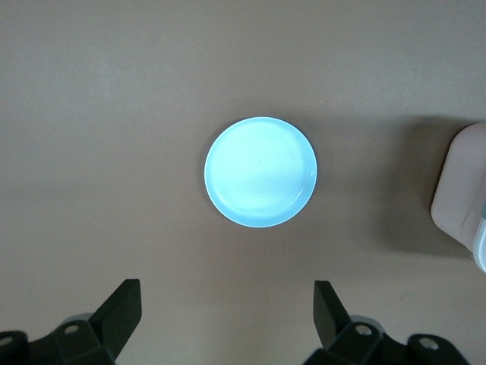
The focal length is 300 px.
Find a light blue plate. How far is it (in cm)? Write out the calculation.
Position in the image: (260, 169)
Edges: (204, 172), (316, 172)
Apparent span = 316 − 204 = 112 px
Real span ≈ 18.5 cm
Distance = focal length × real span ÷ apparent span = 300 × 18.5 ÷ 112 = 49.6 cm
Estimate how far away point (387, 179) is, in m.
0.518
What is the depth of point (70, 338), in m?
0.099
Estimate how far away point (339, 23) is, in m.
0.446
